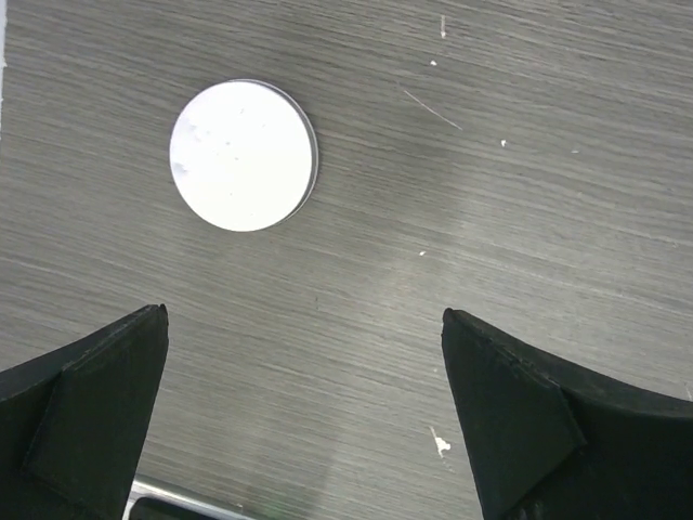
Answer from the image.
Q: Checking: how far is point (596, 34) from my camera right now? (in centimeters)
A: Around 24.0 centimeters.
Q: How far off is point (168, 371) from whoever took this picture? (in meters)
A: Around 0.308 meters.
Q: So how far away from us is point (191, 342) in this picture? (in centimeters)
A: Around 30.1 centimeters.
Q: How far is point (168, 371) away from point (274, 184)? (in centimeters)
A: Around 15.0 centimeters.
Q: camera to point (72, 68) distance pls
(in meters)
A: Around 0.262 meters.
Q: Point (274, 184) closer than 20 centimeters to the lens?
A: No.
